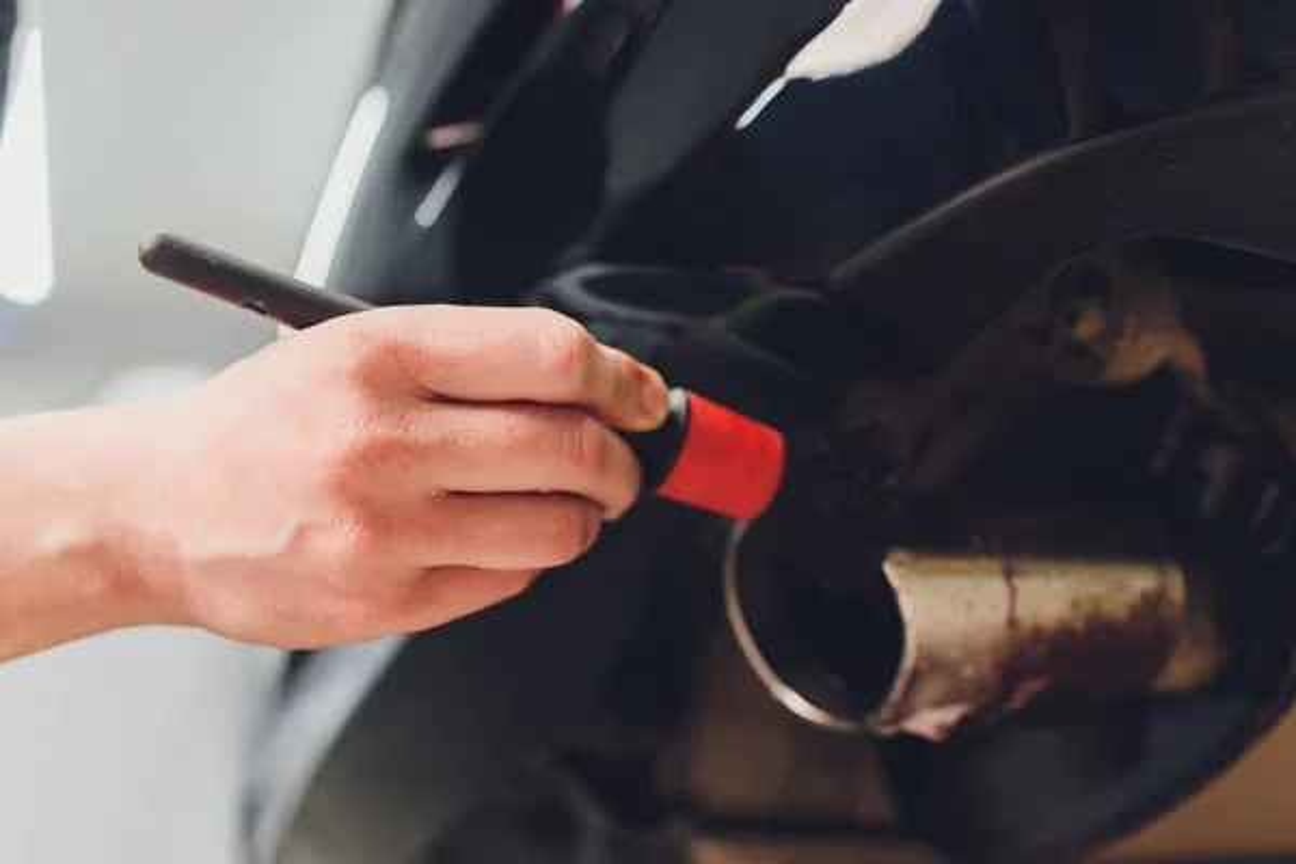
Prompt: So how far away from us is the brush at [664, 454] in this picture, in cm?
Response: 51.3 centimetres

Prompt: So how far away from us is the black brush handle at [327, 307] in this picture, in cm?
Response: 50.8 centimetres

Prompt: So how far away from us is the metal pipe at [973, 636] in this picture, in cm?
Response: 57.7 centimetres

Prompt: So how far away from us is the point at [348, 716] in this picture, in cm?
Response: 64.2 centimetres

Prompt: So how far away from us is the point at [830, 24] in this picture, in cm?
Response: 52.2 centimetres

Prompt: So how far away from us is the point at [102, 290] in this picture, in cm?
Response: 80.4 centimetres

